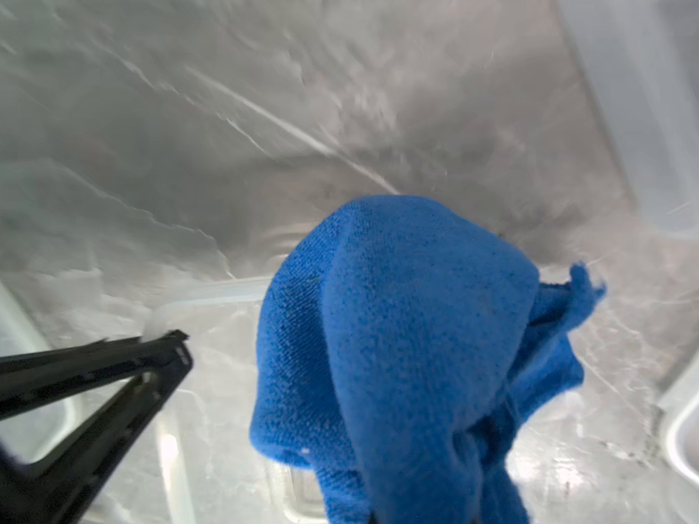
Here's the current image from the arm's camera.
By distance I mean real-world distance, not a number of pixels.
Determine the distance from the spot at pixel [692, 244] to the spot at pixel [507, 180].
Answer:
around 4.3 inches
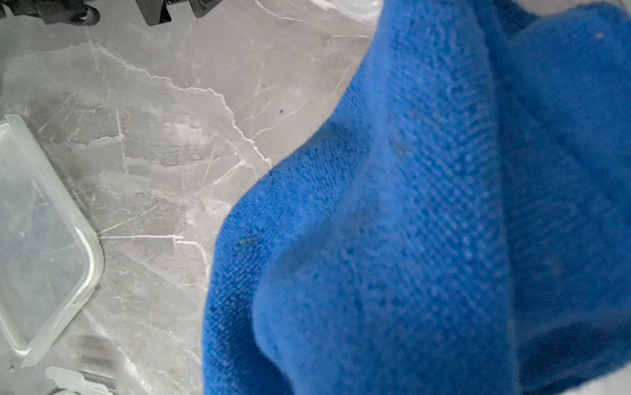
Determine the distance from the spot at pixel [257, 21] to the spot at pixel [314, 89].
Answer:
around 2.8 inches
